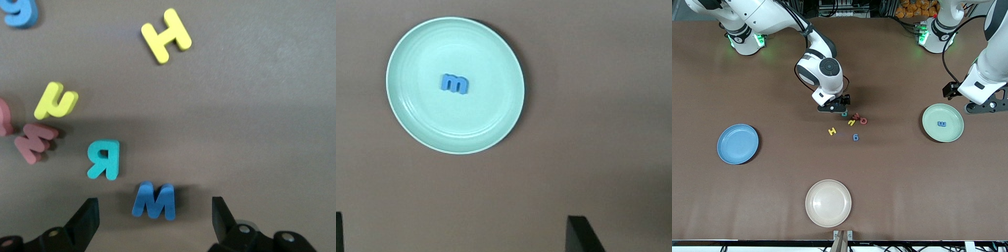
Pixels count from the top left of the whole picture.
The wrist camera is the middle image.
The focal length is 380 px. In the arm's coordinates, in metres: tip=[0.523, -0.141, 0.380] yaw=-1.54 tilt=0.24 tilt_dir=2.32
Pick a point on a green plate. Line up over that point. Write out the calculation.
Green plate: at (413, 111)
Going straight down, the gripper lands at: (519, 72)
Gap right in the picture ≈ -0.160 m
Gap up in the picture ≈ -0.066 m
Picture right, in the arm's axes = (cos(yaw), sin(yaw)) = (cos(-1.54), sin(-1.54)) = (0.031, -1.000)
Picture up, in the arm's axes = (-sin(yaw), cos(yaw)) = (1.000, 0.031)
Move = gap right × picture right + gap up × picture up = -0.160 × (0.031, -1.000) + (-0.066) × (1.000, 0.031) = (-0.071, 0.158) m
Goal = tip + move = (0.523, -0.141) + (-0.071, 0.158) = (0.452, 0.017) m
Distance to move = √((-0.071)² + 0.158²) = 0.173 m
Lined up to begin with (within 0.02 m)? 0.173 ≥ 0.02, so no
